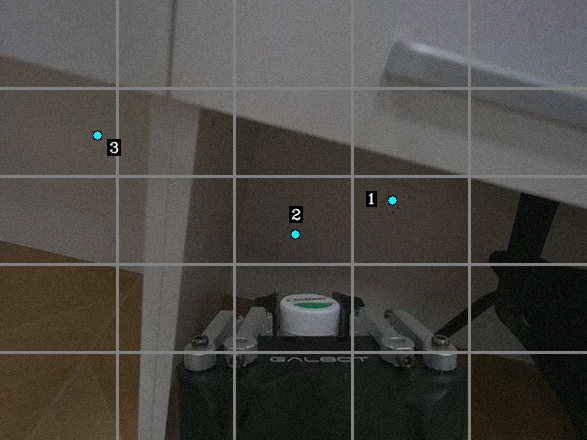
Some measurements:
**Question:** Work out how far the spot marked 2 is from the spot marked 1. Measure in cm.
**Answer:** 21.0 cm

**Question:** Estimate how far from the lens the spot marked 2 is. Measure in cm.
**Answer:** 76.8 cm

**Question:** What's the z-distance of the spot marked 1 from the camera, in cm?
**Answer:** 72.4 cm

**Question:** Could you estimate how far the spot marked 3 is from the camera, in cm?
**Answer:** 72.5 cm

